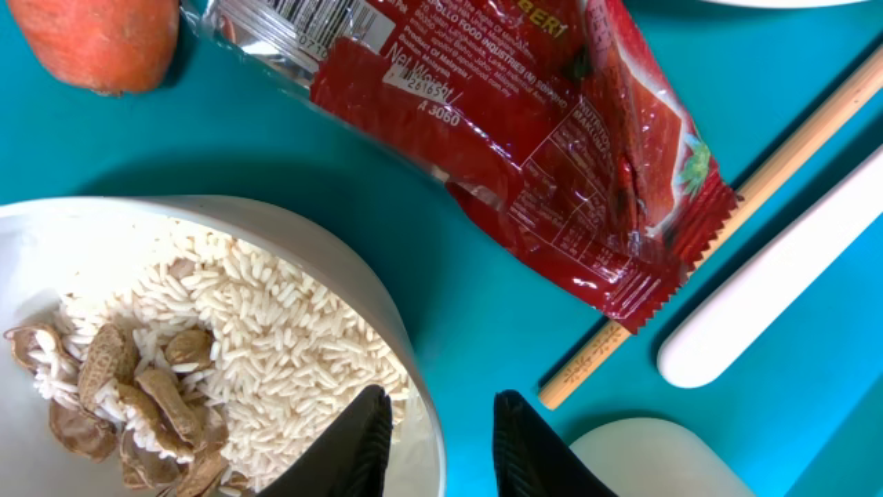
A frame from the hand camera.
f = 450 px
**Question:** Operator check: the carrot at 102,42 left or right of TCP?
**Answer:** left

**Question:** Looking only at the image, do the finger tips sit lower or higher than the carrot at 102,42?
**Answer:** lower

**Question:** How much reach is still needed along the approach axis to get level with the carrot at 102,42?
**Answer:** 2.2 cm

